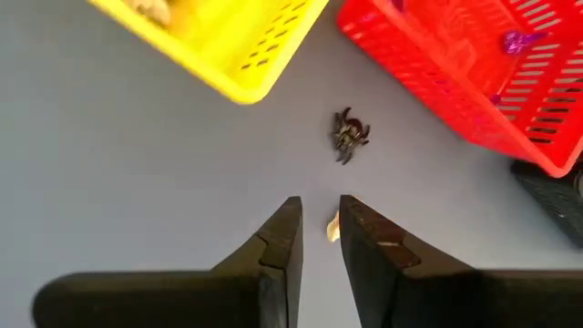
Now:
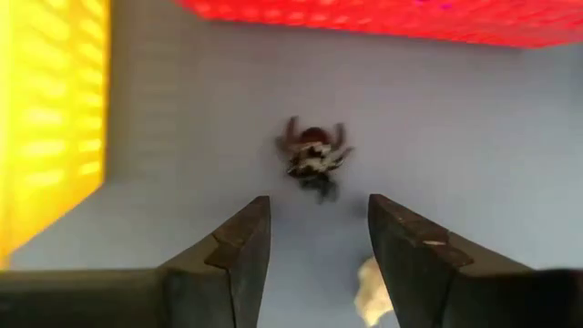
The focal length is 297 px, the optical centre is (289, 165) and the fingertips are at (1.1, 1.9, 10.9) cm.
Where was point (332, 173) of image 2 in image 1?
[354, 149]
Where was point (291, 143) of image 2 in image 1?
[343, 120]
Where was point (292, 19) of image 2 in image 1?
[391, 67]
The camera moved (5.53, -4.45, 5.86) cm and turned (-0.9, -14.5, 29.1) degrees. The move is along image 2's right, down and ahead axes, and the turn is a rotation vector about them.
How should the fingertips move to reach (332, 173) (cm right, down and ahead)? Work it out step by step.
Match in image 1: (354, 149)
Lens distortion: small
Corrected for the turn = (354, 149) rotated by (0.9, 14.5, -29.1) degrees = (417, 91)
Parallax in x = 417 - 332 = 85 px
Pixels from centre = 417 - 289 = 128 px
Depth = (focal length · move right - pixels from centre · move ahead) / parallax = (297 · 5.53 - 128 · 5.86) / 85 = (1642.41 - 750.08) / 85 = 892.33 / 85 = 10.5 cm
Right of the camera = (x - centre x) · depth / focal length = (332 - 289) · 10.5 / 297 = 1.5 cm
Down from the camera = (y - centre y) · depth / focal length = (173 - 165) · 10.5 / 297 = 0.3 cm
Offset = (right, down, depth) - fingertips = (1.5, 0.3, 10.5) - (1.1, 1.9, 10.9) = (0.4, -1.6, -0.4) cm
Between the fingers? maybe
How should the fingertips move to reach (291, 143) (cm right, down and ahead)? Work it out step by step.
Match in image 1: (343, 120)
Lens distortion: small
Corrected for the turn = (343, 120) rotated by (0.9, 14.5, -29.1) degrees = (390, 70)
Parallax in x = 390 - 291 = 99 px
Pixels from centre = 390 - 289 = 101 px
Depth = (focal length · move right - pixels from centre · move ahead) / parallax = (297 · 5.53 - 101 · 5.86) / 99 = (1642.41 - 591.86) / 99 = 1050.55 / 99 = 10.6 cm
Right of the camera = (x - centre x) · depth / focal length = (291 - 289) · 10.6 / 297 = 0.1 cm
Down from the camera = (y - centre y) · depth / focal length = (143 - 165) · 10.6 / 297 = -0.8 cm
Offset = (right, down, depth) - fingertips = (0.1, -0.8, 10.6) - (1.1, 1.9, 10.9) = (-1.0, -2.7, -0.3) cm
Between the fingers? no
